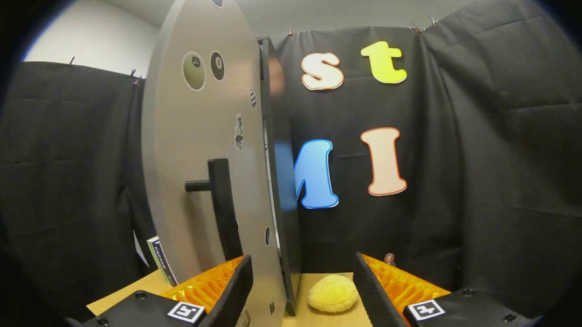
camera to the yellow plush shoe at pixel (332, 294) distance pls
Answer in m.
~0.511 m
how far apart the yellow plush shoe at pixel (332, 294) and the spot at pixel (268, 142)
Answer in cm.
~52.5 cm
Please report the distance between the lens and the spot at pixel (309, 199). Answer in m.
~0.790 m
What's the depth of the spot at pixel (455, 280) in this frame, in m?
~0.610 m
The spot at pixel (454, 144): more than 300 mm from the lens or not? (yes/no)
yes
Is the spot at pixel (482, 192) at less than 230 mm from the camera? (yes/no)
no
